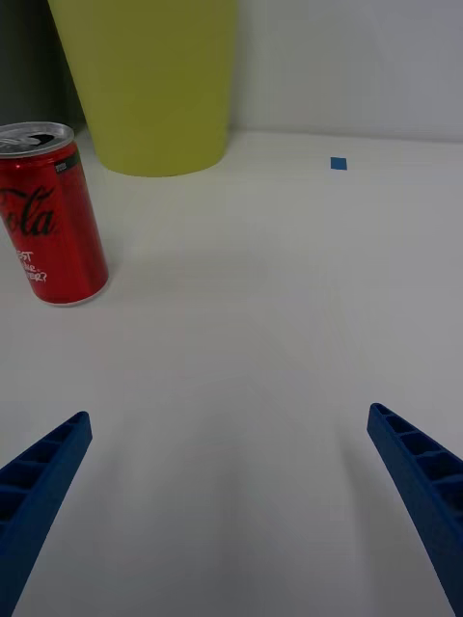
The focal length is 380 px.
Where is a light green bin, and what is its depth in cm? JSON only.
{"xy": [146, 77], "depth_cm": 34.7}
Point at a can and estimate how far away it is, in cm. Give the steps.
Location: (50, 224)
Edge pixels: (24, 122), (69, 304)
Apparent span = √((69 - 24)² + (304 - 122)²) = 187 px
Physical span ≈ 11.1 cm
Distance = focal length × physical span / apparent span = 380 × 11.1 / 187 = 22.6 cm
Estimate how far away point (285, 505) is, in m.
0.163
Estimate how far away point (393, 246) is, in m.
0.319
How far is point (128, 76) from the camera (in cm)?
34.6
